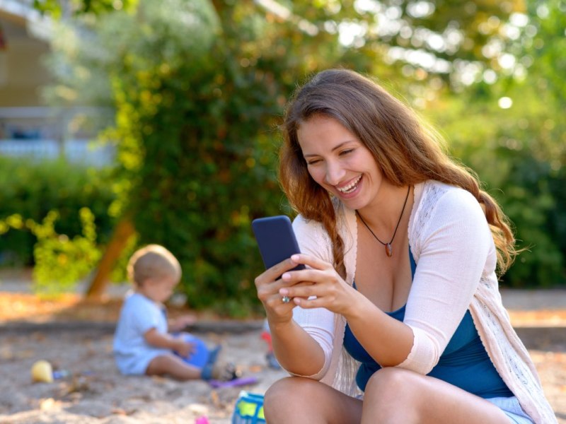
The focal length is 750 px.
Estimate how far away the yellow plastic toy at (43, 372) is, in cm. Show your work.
Edge pixels: (42, 359), (42, 382)
Real span ≈ 13.9 cm
Span in the image = 382 - 359 = 23 px
Distance from the camera = focal length * real span / span in the image = 750 * 13.9 / 23 = 453.3 cm
